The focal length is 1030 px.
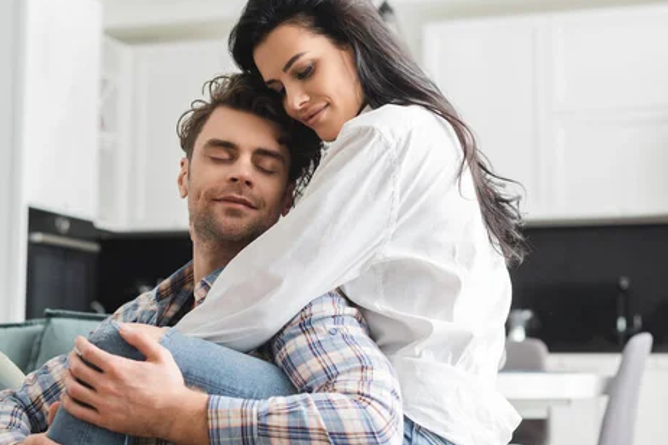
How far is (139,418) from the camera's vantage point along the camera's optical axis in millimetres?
1161

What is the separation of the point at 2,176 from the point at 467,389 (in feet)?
12.0

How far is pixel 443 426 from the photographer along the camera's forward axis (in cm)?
130

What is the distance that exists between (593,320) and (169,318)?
4257mm

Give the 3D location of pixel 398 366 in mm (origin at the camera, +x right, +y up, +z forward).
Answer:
(82, -183, 1312)

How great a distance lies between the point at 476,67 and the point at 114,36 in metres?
2.22

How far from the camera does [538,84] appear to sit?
5238 millimetres

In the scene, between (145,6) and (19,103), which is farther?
(145,6)

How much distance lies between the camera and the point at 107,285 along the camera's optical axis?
20.8ft

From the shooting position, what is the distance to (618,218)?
5.28 metres

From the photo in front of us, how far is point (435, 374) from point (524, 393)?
1551 millimetres

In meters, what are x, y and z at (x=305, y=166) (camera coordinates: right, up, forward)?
(-0.05, 0.10, 1.80)

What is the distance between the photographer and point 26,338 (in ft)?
7.19

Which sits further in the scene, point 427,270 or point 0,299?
point 0,299

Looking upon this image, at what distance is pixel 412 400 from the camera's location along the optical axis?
4.24 feet

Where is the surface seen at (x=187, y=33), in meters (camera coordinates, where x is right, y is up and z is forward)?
(-0.87, 1.12, 6.12)

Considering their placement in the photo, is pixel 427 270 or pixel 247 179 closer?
pixel 427 270

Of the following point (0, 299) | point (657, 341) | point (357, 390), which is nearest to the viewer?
point (357, 390)

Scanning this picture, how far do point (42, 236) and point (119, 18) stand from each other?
1827 millimetres

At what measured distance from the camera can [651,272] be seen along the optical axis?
5.43 meters

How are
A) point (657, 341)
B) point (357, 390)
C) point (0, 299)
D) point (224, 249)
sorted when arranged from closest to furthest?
point (357, 390)
point (224, 249)
point (0, 299)
point (657, 341)

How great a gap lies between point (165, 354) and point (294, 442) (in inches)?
7.1

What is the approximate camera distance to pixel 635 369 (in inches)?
122
